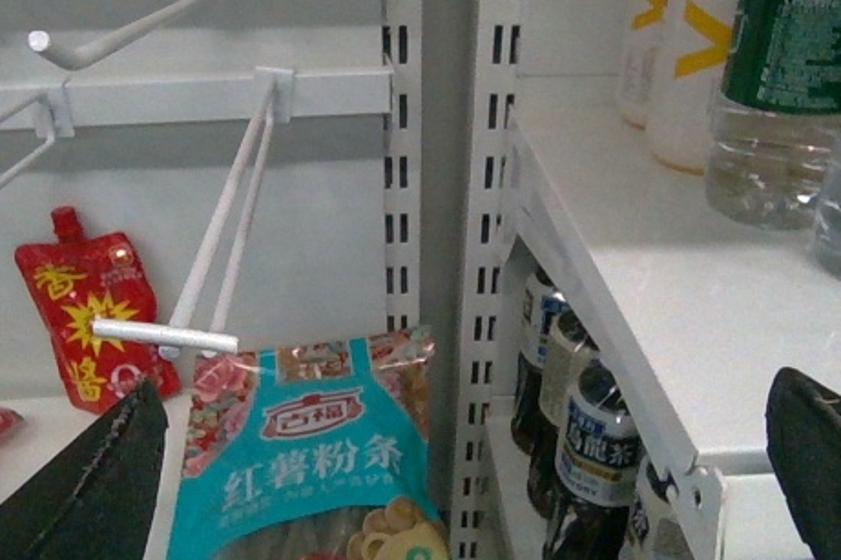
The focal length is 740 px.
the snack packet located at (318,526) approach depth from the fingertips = 22.4 centimetres.
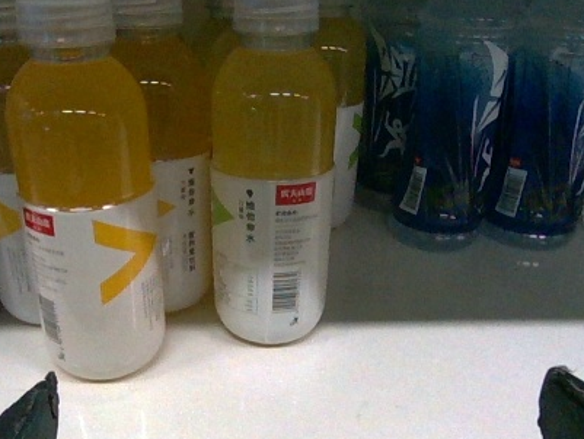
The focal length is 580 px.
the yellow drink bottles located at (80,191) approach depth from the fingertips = 16.0 centimetres.
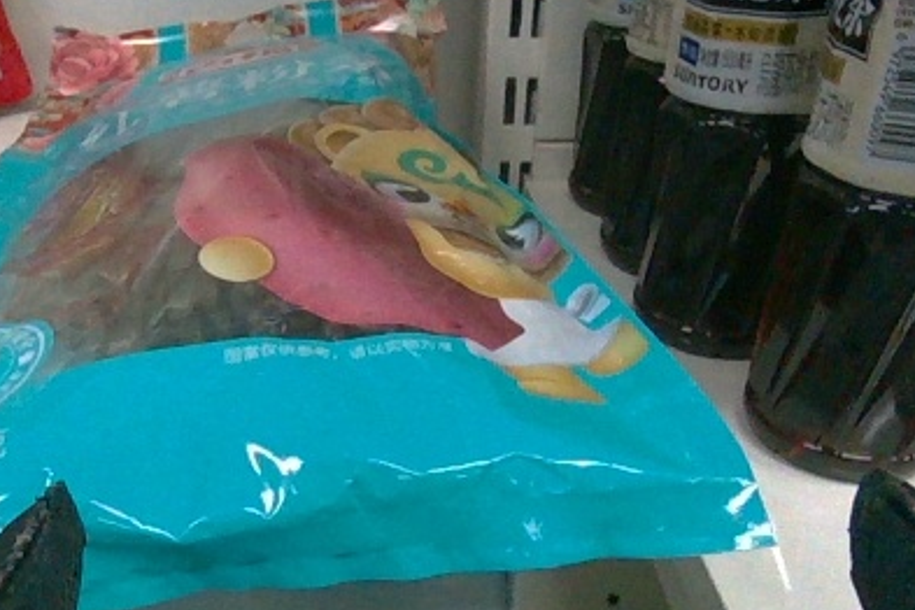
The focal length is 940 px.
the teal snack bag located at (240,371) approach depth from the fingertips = 9.8 centimetres.
